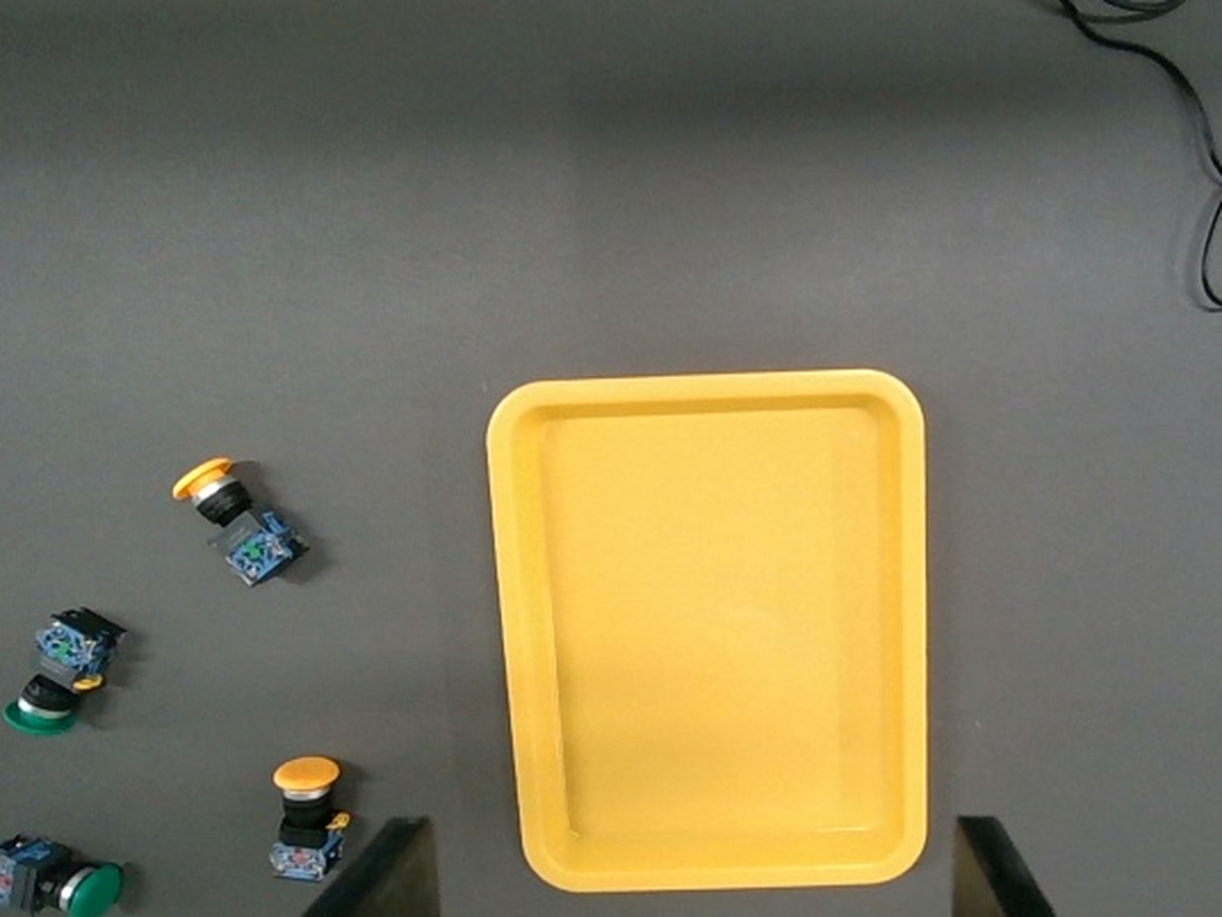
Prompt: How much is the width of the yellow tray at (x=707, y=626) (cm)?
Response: I'd put it at 26.7 centimeters.

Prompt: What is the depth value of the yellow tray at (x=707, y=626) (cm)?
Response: The camera is 58.2 centimeters from the yellow tray at (x=707, y=626).

